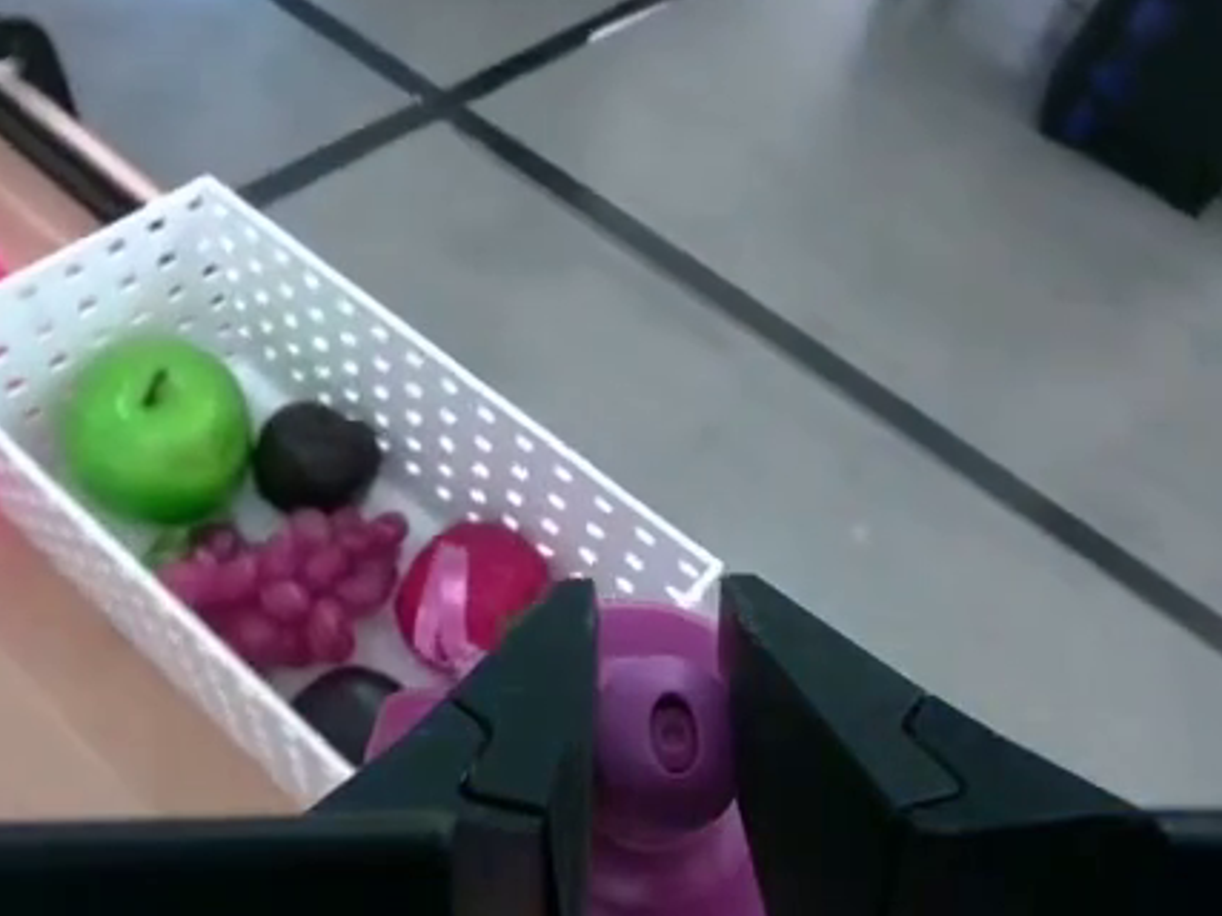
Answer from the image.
Operator: To get the green apple out of the picture by the shortest sideways route, do I slide it right or left?
Robot: left
Operator: If this photo were printed as a transparency, would the green apple appear on the right or left when viewed face-down?
Robot: right
